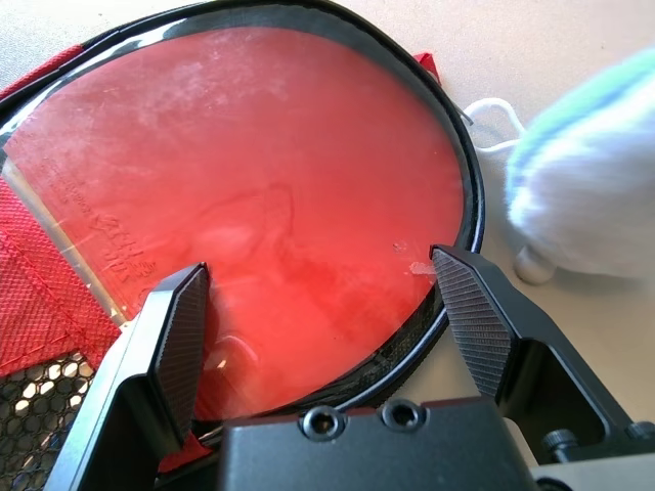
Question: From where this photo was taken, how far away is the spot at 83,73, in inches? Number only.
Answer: 5.8

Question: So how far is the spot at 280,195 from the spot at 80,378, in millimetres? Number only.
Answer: 81

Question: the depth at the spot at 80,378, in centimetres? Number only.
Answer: 11.3

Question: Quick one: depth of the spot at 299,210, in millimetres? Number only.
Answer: 137

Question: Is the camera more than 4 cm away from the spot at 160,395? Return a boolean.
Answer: True

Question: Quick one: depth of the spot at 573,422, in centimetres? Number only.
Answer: 7.0

